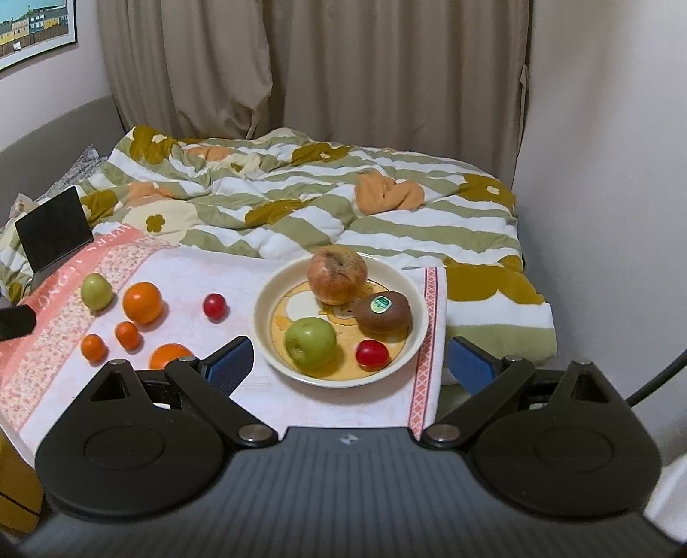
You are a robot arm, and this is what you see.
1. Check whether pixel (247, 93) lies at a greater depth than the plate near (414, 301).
Yes
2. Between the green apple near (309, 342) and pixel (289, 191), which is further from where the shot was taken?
Pixel (289, 191)
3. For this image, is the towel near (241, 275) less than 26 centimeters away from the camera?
No
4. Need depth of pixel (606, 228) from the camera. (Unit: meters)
About 0.570 meters
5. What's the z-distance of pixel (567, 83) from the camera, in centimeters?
About 69.1 centimeters
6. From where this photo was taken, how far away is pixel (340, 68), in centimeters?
About 123.7 centimeters
